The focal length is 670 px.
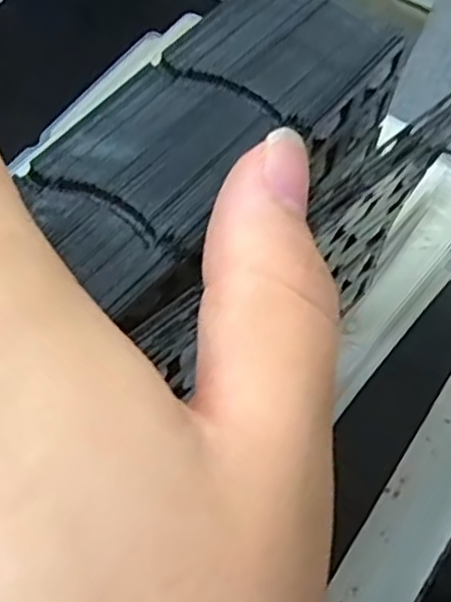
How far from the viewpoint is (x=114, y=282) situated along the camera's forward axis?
114mm

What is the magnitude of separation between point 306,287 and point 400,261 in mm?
163

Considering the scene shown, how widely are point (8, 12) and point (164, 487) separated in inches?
13.55

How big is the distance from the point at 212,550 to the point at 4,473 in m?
0.024

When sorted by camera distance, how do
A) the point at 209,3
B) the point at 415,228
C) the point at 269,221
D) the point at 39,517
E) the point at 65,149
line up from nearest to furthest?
the point at 39,517 → the point at 269,221 → the point at 65,149 → the point at 415,228 → the point at 209,3

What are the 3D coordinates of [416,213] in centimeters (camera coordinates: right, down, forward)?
(7.3, -3.4, 25.6)

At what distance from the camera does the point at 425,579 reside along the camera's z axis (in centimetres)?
22.7

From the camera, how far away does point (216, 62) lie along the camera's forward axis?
0.438ft

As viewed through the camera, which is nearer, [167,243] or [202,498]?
[202,498]

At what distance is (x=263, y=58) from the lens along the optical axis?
0.135 metres

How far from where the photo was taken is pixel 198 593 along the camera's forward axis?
2.83 inches

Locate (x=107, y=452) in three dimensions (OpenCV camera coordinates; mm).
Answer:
(-13, 17, 76)

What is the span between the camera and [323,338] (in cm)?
9.6

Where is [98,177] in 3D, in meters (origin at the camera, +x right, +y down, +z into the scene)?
(-0.024, -0.023, 0.124)

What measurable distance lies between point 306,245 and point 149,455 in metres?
0.042

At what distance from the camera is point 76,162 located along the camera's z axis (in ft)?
0.407

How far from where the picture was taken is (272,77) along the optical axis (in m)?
0.133

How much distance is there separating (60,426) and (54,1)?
333 mm

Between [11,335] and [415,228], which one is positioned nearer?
[11,335]

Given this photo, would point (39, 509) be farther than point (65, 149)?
No

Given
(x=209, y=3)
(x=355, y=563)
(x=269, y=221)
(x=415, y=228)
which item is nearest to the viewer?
(x=269, y=221)

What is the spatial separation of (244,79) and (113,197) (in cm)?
3.7

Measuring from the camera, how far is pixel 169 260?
0.380ft
